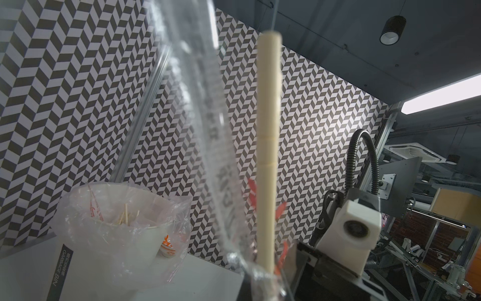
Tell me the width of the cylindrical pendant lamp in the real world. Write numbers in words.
one hundred forty-seven millimetres
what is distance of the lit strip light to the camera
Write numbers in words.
five hundred forty-nine millimetres
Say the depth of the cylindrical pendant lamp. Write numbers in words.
one thousand three hundred fifty millimetres
